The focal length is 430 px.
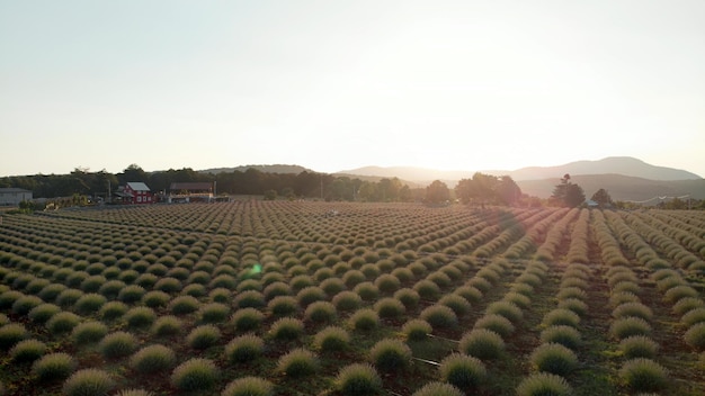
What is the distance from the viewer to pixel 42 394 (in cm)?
678

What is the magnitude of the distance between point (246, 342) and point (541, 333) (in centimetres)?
601

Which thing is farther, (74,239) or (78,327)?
(74,239)

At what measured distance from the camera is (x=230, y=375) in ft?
24.1

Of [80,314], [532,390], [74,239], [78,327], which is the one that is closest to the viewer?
[532,390]

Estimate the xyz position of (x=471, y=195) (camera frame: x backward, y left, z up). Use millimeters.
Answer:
(-76688, -21428, 508)

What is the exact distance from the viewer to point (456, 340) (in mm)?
8945

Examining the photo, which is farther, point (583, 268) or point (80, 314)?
point (583, 268)

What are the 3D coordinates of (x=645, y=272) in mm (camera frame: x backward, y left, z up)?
(-16328, -11265, -2876)

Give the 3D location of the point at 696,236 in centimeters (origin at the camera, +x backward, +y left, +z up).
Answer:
(-2433, -1968, -222)

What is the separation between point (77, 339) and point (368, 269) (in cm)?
934

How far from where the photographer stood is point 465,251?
888 inches

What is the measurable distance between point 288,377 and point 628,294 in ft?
31.3

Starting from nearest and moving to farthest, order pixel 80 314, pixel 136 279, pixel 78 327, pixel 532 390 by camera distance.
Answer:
pixel 532 390, pixel 78 327, pixel 80 314, pixel 136 279

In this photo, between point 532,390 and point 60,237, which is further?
point 60,237

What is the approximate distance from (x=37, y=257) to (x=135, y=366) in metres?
17.1

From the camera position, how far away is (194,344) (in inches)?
340

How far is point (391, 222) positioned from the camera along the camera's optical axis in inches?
1496

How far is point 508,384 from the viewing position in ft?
22.4

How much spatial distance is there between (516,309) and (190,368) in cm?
727

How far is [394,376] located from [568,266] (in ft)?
41.0

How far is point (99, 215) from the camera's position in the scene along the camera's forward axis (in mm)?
50281

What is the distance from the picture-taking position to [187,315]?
11109 millimetres
